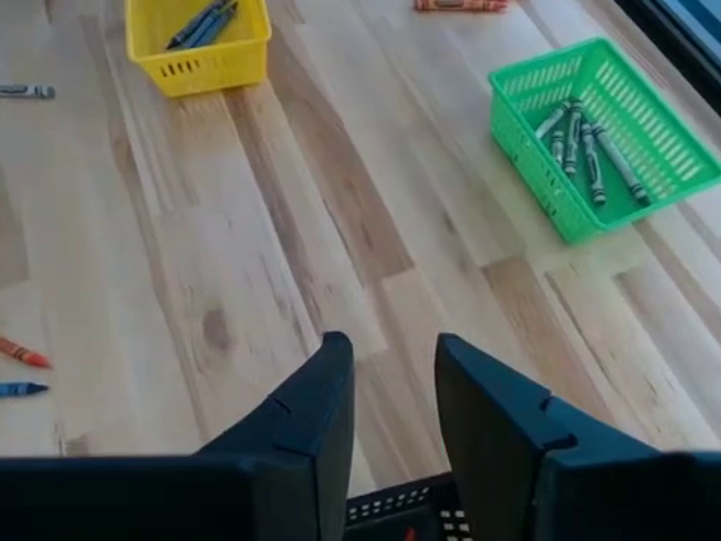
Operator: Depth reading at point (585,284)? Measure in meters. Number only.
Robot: 0.369
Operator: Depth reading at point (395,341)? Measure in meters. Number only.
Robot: 0.346
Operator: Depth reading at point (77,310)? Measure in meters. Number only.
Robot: 0.347
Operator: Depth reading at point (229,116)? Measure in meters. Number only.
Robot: 0.423
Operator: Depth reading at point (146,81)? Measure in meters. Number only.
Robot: 0.436
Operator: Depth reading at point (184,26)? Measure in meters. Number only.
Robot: 0.463
